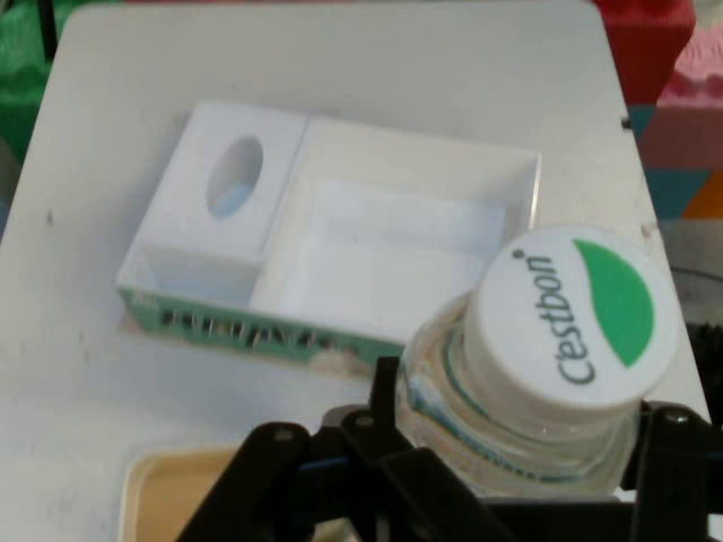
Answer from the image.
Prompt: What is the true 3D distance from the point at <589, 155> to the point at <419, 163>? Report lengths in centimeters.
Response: around 18.1 cm

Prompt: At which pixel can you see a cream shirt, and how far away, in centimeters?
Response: not in this picture

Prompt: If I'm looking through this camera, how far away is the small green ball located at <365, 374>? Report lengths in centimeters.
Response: not in this picture

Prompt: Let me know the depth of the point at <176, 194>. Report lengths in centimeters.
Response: around 55.4 cm

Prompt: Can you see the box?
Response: yes

